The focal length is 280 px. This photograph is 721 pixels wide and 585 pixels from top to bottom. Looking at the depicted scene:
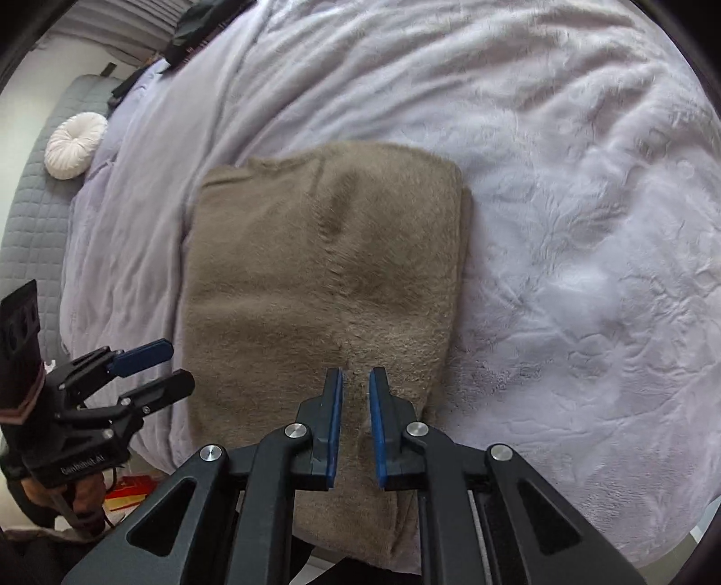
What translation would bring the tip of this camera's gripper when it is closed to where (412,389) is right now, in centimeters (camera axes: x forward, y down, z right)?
(0.8, 0.6, 2.9)

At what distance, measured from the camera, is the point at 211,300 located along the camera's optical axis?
0.661 feet

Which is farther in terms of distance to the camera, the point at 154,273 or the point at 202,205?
the point at 154,273

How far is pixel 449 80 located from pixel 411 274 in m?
0.191

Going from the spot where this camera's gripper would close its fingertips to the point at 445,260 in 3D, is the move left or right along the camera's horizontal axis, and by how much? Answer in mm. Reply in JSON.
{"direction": "right", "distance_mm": 49}

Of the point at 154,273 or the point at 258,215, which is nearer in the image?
the point at 258,215

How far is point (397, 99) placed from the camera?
195 millimetres

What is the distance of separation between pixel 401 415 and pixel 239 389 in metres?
0.135

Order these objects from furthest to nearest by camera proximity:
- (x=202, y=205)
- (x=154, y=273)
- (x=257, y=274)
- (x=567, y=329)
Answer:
(x=154, y=273)
(x=202, y=205)
(x=257, y=274)
(x=567, y=329)

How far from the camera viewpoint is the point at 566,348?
5.14 inches

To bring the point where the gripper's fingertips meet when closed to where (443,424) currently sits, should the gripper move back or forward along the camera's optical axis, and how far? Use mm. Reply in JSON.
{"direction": "forward", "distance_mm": 28}

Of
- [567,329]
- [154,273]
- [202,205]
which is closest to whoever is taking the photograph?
[567,329]

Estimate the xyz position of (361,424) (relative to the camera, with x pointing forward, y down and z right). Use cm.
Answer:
(14.8, 6.6, 0.4)

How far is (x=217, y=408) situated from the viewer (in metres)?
0.185

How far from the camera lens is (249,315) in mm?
181

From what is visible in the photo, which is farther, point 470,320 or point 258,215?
point 258,215

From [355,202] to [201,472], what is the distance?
6.13 inches

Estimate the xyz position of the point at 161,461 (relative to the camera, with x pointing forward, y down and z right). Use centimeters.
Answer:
(28.0, 22.2, -27.5)

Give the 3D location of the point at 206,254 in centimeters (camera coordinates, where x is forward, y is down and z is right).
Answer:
(21.4, -4.5, -12.8)

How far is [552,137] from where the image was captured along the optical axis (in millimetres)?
139

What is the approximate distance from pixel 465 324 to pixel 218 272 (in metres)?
0.187

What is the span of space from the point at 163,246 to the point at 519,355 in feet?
1.376

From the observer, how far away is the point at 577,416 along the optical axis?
0.119 meters

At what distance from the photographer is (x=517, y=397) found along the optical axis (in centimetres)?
14.1

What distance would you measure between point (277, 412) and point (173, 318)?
23.2 centimetres

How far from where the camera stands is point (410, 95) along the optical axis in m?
0.189

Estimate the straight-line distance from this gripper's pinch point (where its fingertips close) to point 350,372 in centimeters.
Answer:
2.0
